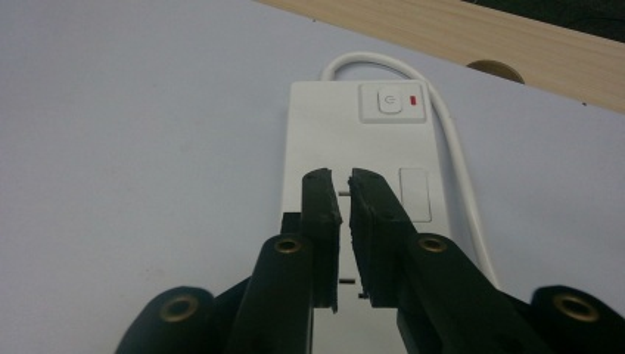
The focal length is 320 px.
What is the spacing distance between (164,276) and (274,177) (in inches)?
3.33

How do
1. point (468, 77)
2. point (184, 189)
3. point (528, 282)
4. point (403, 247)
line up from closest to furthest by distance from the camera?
point (403, 247) < point (528, 282) < point (184, 189) < point (468, 77)

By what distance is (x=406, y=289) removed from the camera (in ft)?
0.227

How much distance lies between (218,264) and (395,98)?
14.0cm

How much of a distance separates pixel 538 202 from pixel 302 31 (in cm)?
20.3

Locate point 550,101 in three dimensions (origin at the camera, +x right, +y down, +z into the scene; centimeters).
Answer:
(15.9, -5.0, 21.2)

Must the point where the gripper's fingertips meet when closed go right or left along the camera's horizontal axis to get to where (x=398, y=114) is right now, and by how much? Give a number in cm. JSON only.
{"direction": "right", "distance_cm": 4.1}

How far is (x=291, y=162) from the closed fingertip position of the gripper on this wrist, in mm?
71

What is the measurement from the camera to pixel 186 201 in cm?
19.8

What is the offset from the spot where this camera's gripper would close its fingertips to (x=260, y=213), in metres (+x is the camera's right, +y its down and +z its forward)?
(-0.040, 0.015, 0.080)

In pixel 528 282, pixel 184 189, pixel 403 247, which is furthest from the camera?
pixel 184 189

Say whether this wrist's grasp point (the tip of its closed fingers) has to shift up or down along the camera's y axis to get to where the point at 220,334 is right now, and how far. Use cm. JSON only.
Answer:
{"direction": "down", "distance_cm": 2.2}

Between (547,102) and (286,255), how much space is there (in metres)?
0.228

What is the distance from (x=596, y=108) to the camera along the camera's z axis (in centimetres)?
20.8

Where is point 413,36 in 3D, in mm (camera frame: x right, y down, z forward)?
(88, -121, 276)

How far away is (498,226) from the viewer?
0.181 m

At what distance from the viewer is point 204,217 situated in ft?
0.634

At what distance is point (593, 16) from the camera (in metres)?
1.098

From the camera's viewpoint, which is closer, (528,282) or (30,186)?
(528,282)

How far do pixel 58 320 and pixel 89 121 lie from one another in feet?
0.435

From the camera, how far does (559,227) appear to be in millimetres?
178

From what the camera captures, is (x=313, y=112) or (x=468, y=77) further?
(x=468, y=77)

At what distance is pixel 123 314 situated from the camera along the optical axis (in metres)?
0.172

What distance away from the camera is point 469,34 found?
27.3cm

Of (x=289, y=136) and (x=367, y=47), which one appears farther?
(x=367, y=47)

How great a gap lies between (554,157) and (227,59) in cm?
23.4

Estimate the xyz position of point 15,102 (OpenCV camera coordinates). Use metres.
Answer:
(-0.224, -0.056, 0.241)
